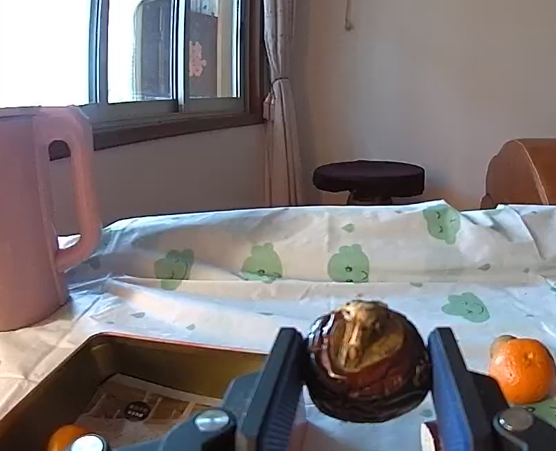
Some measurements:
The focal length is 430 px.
> I'm checking: the spot at pixel <473, 298> further than 0.81 meters from the camera?
No.
> how far apart the spot at pixel <432, 126> and the spot at pixel <473, 298>
(Unit: meters) Just the number.
2.25
> Depth estimate for the spot at pixel <201, 397>, please. (Unit: meters) Just the number.
0.27
> Which is nearer in depth, the spot at pixel <176, 116> or the spot at pixel <432, 126>?
spot at pixel <176, 116>
> Which is at a greater distance from the camera, the spot at pixel <527, 444> or the spot at pixel <310, 177>?
spot at pixel <310, 177>
> Where along the depth axis is the spot at pixel <262, 121>, counting from the camera, in meters? Just the number.
2.44
> How distant is the spot at pixel <176, 116> from the spot at pixel <310, 177>, in meters? Just the number.
1.11
> How far is the spot at pixel <527, 444> located from the spot at pixel <262, 121>, in meters? Just the number.
2.46
